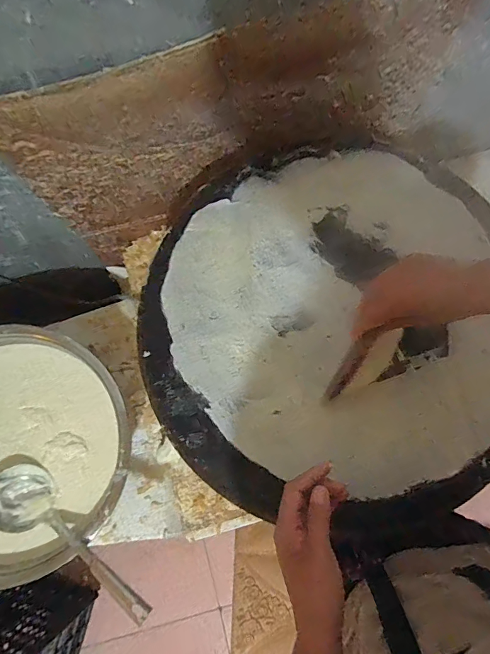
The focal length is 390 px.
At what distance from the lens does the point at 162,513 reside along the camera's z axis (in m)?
0.75

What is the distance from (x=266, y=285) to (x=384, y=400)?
0.718ft

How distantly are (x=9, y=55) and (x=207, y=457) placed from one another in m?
0.51

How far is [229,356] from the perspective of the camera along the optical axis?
0.52m

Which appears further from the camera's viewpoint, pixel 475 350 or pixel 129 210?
pixel 129 210

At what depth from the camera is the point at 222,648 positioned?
116.4cm

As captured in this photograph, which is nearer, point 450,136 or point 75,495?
point 75,495

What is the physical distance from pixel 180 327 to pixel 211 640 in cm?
117.9

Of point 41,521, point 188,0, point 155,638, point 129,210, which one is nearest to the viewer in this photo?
point 188,0

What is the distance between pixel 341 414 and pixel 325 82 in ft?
1.60

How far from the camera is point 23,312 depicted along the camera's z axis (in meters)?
1.05

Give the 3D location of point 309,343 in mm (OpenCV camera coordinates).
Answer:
(86, 24, 515)

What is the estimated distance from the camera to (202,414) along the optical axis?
19.98 inches

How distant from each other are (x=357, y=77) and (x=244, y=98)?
0.18 meters

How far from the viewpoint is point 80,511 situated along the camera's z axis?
679 mm

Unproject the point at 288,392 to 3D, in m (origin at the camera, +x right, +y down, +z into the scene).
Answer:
(0.058, 0.088, 0.503)

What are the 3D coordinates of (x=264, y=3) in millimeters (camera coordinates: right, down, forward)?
(25, -374, 495)

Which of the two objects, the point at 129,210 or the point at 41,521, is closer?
the point at 41,521

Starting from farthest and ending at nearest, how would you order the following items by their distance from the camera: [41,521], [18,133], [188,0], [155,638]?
[155,638]
[41,521]
[18,133]
[188,0]

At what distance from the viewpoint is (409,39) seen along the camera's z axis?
58.0 centimetres

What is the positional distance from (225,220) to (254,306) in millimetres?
132

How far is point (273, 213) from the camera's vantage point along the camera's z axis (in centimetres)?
56.8

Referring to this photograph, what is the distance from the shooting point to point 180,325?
21.39 inches
